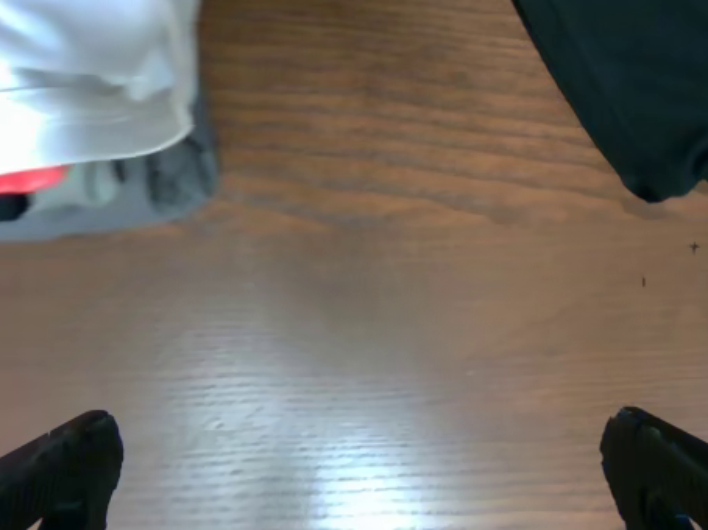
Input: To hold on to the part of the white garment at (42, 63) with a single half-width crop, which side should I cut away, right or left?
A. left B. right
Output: B
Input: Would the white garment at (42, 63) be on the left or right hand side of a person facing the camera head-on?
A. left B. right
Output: B
